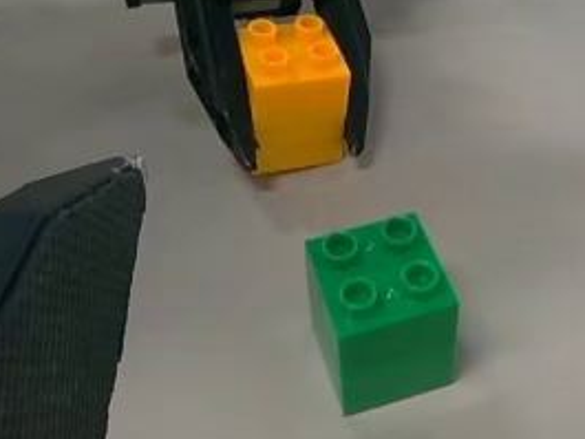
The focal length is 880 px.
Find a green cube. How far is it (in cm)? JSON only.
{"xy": [383, 294], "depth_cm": 20.7}
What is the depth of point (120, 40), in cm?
33.7
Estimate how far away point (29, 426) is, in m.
0.067
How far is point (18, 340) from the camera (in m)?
0.066
